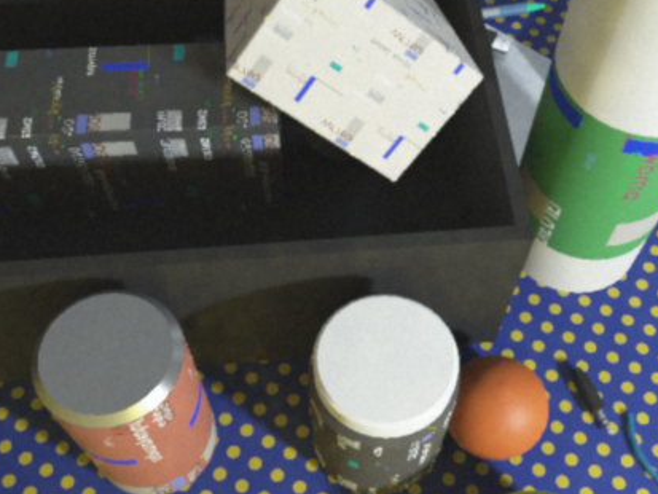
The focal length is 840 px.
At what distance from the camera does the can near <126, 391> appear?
360 millimetres
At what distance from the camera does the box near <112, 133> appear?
471 millimetres
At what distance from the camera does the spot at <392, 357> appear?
380 millimetres
